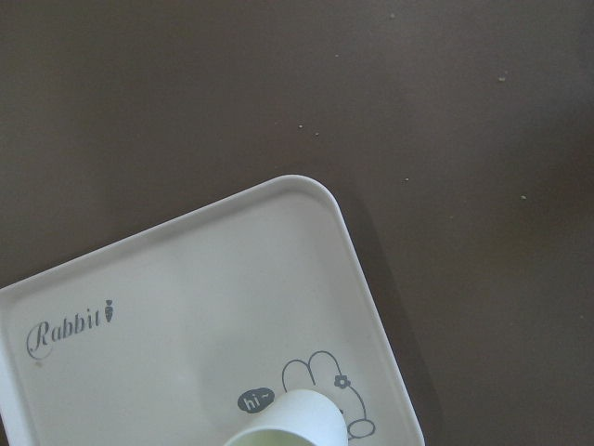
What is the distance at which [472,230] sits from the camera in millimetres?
279

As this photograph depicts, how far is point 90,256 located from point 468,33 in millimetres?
315

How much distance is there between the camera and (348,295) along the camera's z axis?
29.2cm

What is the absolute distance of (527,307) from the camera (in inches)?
10.66

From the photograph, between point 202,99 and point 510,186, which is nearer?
point 510,186

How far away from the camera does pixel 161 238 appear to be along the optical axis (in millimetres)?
322

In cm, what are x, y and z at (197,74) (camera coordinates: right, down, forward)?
(-7.6, -11.0, 32.2)

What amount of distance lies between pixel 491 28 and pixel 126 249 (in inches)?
11.79

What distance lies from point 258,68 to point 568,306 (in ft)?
0.853

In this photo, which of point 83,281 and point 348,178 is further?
point 83,281

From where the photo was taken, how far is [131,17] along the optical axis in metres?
0.334

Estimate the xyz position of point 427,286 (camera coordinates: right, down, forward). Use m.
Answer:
(0.085, 0.043, 0.284)

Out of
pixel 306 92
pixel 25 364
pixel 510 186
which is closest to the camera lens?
pixel 510 186

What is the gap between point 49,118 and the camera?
0.348 metres

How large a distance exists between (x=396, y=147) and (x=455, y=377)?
156mm

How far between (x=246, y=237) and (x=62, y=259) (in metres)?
0.156

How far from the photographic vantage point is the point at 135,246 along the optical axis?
1.069ft

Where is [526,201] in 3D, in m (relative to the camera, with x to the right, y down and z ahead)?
(0.145, -0.013, 0.272)

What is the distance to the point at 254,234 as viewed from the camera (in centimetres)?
30.8

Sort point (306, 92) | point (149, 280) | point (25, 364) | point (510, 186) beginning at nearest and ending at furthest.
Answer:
point (510, 186), point (306, 92), point (149, 280), point (25, 364)

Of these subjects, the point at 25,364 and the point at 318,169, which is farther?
the point at 25,364

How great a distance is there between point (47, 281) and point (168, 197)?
4.78 inches

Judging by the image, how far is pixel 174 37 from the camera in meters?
0.326
